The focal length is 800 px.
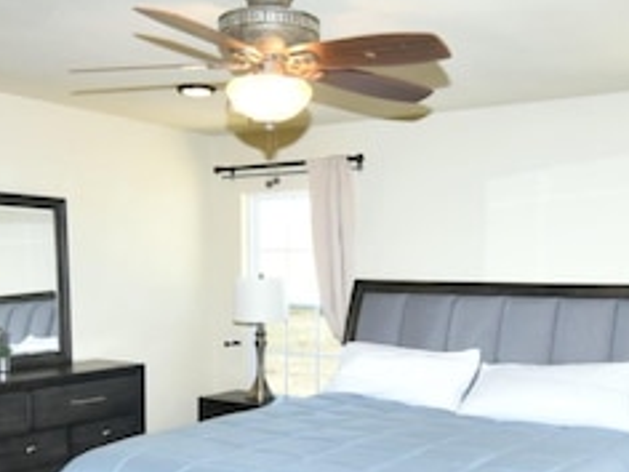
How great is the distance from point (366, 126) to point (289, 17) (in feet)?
8.16

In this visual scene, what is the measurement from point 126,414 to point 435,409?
70.3 inches

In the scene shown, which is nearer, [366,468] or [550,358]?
[366,468]

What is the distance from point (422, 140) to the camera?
495 centimetres

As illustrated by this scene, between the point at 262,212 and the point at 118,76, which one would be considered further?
the point at 262,212

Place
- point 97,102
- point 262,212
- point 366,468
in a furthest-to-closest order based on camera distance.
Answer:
point 262,212 → point 97,102 → point 366,468

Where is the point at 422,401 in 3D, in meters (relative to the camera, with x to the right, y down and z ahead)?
(0.56, 0.86, 4.03)

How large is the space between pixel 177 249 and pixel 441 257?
190cm

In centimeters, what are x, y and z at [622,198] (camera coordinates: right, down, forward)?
(164, -18, 424)

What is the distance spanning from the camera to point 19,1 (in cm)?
299

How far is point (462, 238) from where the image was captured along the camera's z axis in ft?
15.6

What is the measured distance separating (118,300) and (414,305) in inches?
75.5

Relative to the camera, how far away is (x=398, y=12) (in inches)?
118

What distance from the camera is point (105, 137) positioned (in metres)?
5.16

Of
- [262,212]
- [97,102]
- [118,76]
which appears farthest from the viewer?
[262,212]

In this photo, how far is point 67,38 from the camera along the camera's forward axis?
3.45 m

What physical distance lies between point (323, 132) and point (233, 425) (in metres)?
2.39

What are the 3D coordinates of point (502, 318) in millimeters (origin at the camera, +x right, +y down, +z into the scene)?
(1061, 478, 4437)

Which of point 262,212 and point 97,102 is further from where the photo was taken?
point 262,212

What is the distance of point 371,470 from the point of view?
2778 mm

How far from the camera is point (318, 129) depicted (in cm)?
539

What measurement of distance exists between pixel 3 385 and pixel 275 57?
2.32 meters

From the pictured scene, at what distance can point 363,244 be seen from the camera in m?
5.13
